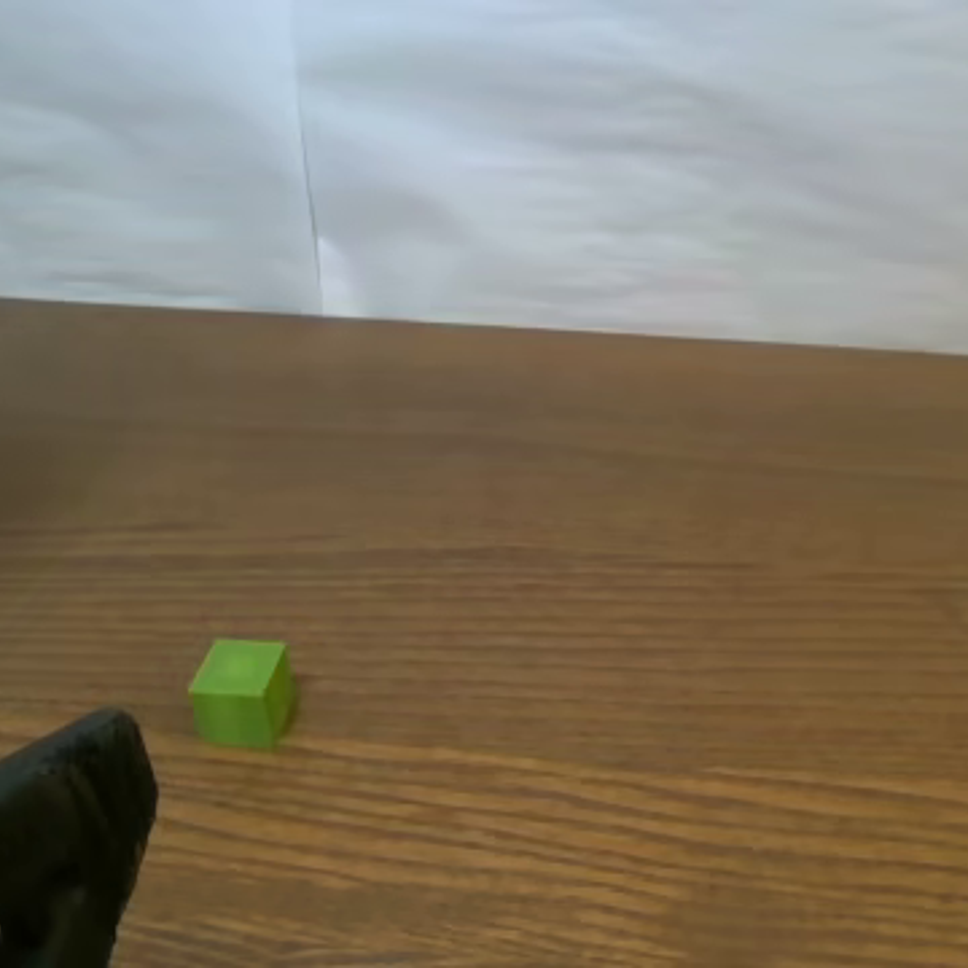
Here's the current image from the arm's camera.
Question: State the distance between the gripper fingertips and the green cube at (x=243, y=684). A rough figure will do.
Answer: 24 centimeters

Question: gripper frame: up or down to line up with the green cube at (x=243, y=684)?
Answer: down

